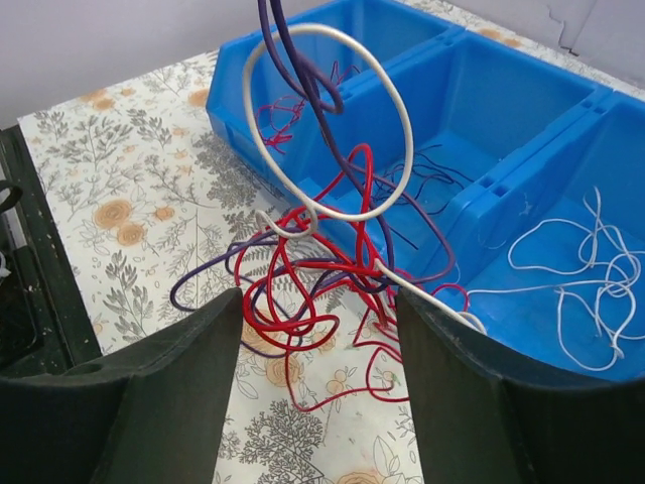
Input: Please report the distance between the lens and the spot at pixel (x=150, y=179). Use millimeters.
Output: About 447 mm.
Input: Report the depth difference of the spot at pixel (x=574, y=171) with respect to the spot at pixel (x=577, y=422). Use millimeters.
Output: 319 mm, approximately.
Input: Measure the spot at pixel (x=577, y=422) to the spot at pixel (x=149, y=354), straight line. Use millimeters.
Output: Straight line: 77 mm.
Input: Where along the depth axis is the spot at pixel (x=59, y=185), counting from the camera, in millimeters?
Output: It's roughly 447 mm from the lens.
Input: how far the spot at pixel (x=570, y=65) from the spot at pixel (x=150, y=179)
Use millimeters.
Output: 593 mm or so.
Input: What's the distance to the spot at pixel (x=233, y=336) from the camera position, in millimeters?
Output: It's 135 mm away.
